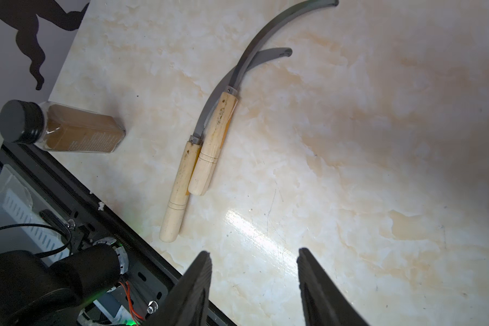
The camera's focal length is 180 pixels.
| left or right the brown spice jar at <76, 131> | Left. |
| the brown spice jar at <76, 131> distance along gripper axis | 13.8 cm. |
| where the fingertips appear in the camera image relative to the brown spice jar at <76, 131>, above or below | Below. |
